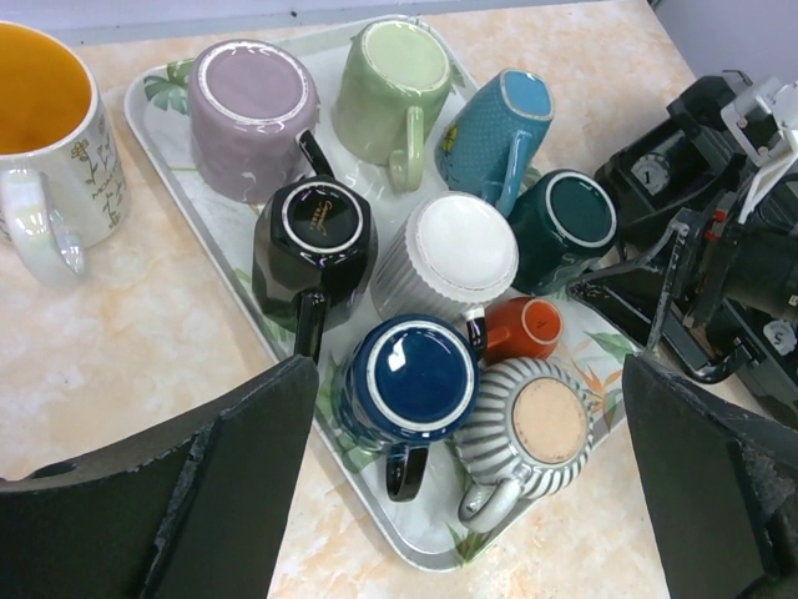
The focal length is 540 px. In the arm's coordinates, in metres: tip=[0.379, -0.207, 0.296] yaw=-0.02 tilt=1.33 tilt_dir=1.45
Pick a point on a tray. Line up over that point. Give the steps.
Tray: pixel (424, 530)
Where the gripper would land: (326, 480)
Gap right in the image ≈ 0.074 m
Gap up in the image ≈ -0.032 m
Image right, in the arm's axes = (cos(yaw), sin(yaw)) = (cos(-0.02), sin(-0.02)) = (1.000, -0.020)
Image up, in the arm's axes = (-sin(yaw), cos(yaw)) = (0.020, 1.000)
Move = gap right × image right + gap up × image up = 0.074 × (1.000, -0.020) + (-0.032) × (0.020, 1.000) = (0.073, -0.033) m
New position = tip + move = (0.379, -0.207) + (0.073, -0.033) = (0.452, -0.240) m
Distance to move = √(0.073² + (-0.033)²) = 0.080 m
Lined up before moving (within 0.02 m)? 0.080 ≥ 0.02, so no
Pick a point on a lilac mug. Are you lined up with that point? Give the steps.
Lilac mug: pixel (251, 90)
Where the gripper would land: (326, 480)
Gap right in the image ≈ -0.091 m
Gap up in the image ≈ 0.236 m
Image right, in the arm's axes = (cos(yaw), sin(yaw)) = (cos(-0.02), sin(-0.02)) = (1.000, -0.020)
Image up, in the arm's axes = (-sin(yaw), cos(yaw)) = (0.020, 1.000)
Move = gap right × image right + gap up × image up = -0.091 × (1.000, -0.020) + 0.236 × (0.020, 1.000) = (-0.086, 0.238) m
New position = tip + move = (0.379, -0.207) + (-0.086, 0.238) = (0.293, 0.031) m
Distance to move = √((-0.086)² + 0.238²) = 0.253 m
Lined up (within 0.02 m)? 0.253 ≥ 0.02, so no
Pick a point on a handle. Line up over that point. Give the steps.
Handle: pixel (45, 242)
Where the gripper would land: (326, 480)
Gap right in the image ≈ -0.171 m
Gap up in the image ≈ 0.101 m
Image right, in the arm's axes = (cos(yaw), sin(yaw)) = (cos(-0.02), sin(-0.02)) = (1.000, -0.020)
Image up, in the arm's axes = (-sin(yaw), cos(yaw)) = (0.020, 1.000)
Move = gap right × image right + gap up × image up = -0.171 × (1.000, -0.020) + 0.101 × (0.020, 1.000) = (-0.169, 0.104) m
New position = tip + move = (0.379, -0.207) + (-0.169, 0.104) = (0.210, -0.103) m
Distance to move = √((-0.169)² + 0.104²) = 0.198 m
Lined up before moving (within 0.02 m)? 0.198 ≥ 0.02, so no
